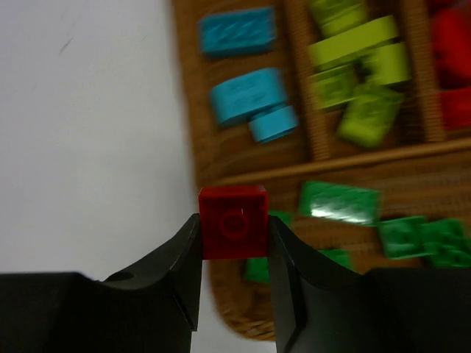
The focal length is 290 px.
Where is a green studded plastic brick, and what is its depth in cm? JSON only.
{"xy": [324, 200], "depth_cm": 25.9}
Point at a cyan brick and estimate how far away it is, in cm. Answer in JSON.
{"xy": [236, 32], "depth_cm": 26.3}
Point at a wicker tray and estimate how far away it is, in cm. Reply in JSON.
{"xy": [421, 162], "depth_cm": 26.1}
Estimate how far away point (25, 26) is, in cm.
34.8
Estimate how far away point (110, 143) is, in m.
0.319
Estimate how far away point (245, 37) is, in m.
0.263
